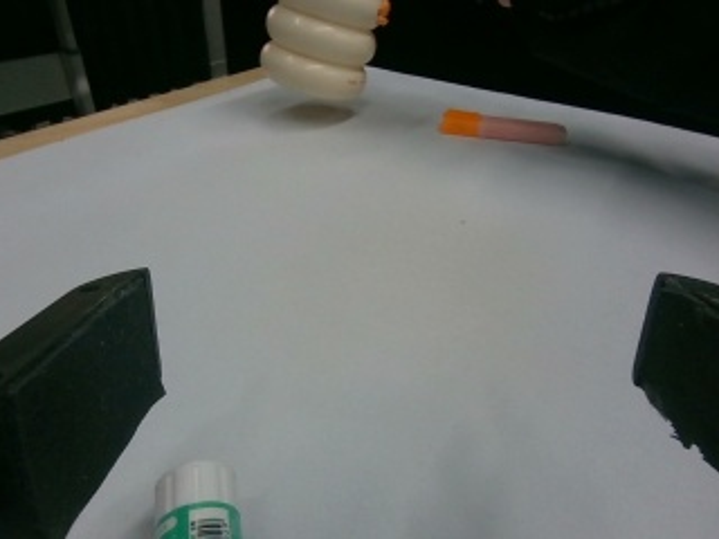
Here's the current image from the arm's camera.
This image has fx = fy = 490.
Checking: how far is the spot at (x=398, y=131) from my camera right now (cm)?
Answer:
47.5
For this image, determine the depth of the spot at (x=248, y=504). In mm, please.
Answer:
166
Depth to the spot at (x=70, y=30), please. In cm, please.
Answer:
153.6
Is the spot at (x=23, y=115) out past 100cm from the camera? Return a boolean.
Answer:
True
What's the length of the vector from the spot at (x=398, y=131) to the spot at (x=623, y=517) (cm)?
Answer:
38.0
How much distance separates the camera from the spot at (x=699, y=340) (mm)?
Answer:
74
